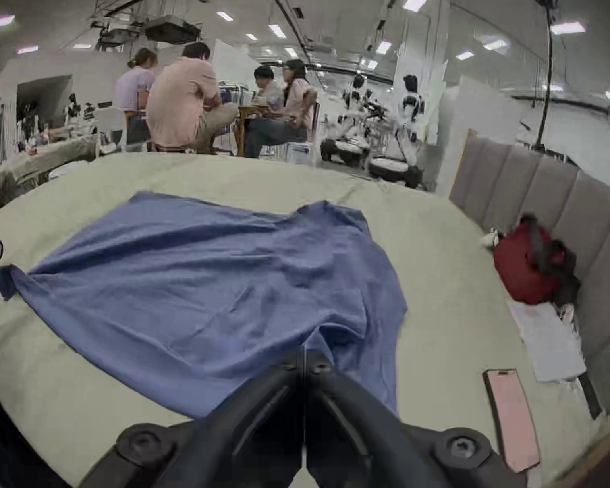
[INFO] estimated depth of the spot at 448,132: 240.6 cm.
[INFO] the spot at 292,110 depth (from camera): 178.9 cm.
[INFO] more remote of the spot at 167,246 and the spot at 180,174: The spot at 180,174.
[INFO] est. distance the spot at 301,282 to the spot at 312,217: 19.7 cm.
